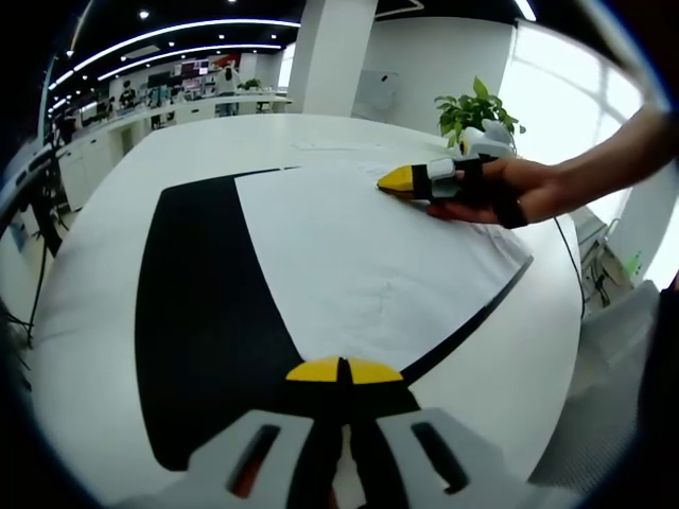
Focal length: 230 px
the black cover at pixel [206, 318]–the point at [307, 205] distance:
16 cm
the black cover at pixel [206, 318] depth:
12 cm
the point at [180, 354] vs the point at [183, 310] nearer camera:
the point at [180, 354]
